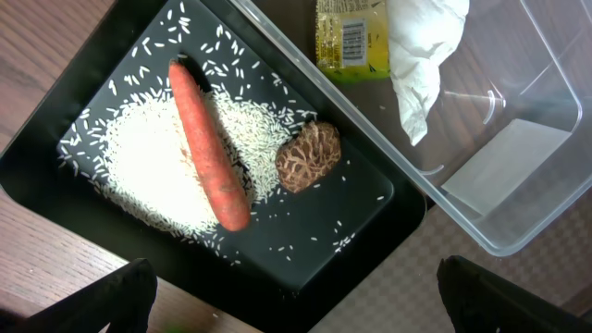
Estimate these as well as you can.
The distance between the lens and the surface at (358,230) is 30 cm.
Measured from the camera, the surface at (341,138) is 26 cm away.
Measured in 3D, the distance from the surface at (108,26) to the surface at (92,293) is 17 cm.
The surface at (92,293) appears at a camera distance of 7 cm.
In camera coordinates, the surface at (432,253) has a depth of 33 cm.
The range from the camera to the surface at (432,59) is 23 cm.
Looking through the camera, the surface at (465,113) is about 28 cm away.
